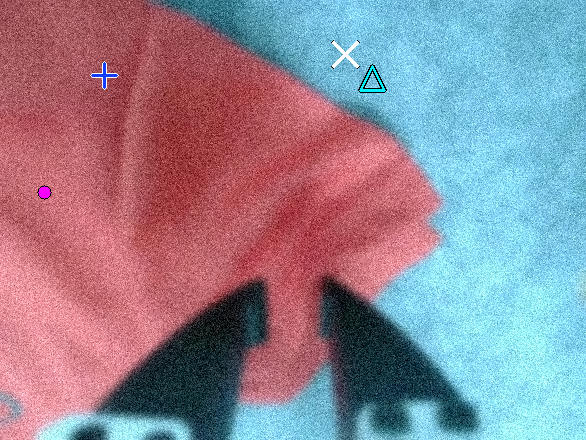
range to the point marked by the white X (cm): 11
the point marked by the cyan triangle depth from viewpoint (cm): 11
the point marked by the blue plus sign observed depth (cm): 11
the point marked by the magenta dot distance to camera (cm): 13
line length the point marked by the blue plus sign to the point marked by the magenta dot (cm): 4
